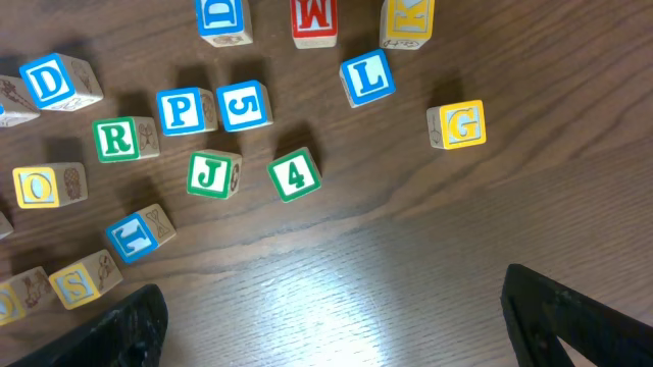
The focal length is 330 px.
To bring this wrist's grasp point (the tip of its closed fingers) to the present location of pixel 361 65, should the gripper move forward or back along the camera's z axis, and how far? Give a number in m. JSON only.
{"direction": "forward", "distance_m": 0.126}

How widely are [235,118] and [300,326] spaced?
18.3cm

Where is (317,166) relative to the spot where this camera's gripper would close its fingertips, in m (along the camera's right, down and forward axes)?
(-0.004, -0.047, 0.168)

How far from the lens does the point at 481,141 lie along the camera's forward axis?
22.8 centimetres

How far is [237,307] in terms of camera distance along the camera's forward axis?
282mm

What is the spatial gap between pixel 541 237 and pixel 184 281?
300 mm

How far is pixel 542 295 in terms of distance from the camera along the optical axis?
3.04 inches

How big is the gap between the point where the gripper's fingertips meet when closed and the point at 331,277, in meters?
0.189

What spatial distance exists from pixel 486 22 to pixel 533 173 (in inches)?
4.84

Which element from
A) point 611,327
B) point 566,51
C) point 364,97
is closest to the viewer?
point 611,327

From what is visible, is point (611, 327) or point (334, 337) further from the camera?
point (334, 337)

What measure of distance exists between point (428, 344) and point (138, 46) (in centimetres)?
33.9

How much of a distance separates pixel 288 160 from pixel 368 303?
14.3 cm

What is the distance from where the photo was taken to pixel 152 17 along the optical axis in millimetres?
246

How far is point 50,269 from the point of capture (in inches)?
10.93

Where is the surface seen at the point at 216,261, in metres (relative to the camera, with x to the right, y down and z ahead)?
(-0.089, 0.067, 0.276)

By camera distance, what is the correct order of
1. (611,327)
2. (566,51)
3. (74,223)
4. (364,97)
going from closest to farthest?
(611,327), (364,97), (566,51), (74,223)

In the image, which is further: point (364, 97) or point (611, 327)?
point (364, 97)

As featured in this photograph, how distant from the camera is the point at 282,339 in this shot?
0.287 metres

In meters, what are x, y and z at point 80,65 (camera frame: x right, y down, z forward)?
(-0.178, -0.085, 0.239)

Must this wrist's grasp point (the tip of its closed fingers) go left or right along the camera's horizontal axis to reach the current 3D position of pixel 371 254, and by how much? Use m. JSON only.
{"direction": "right", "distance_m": 0.041}

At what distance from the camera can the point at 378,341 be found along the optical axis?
28.7 centimetres

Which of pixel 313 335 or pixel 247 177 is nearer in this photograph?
pixel 247 177

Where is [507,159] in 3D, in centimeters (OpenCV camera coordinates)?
(14.6, -1.8, 26.1)

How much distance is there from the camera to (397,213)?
0.268 metres

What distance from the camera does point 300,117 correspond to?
0.843 ft

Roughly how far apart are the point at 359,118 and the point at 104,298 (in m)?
0.263
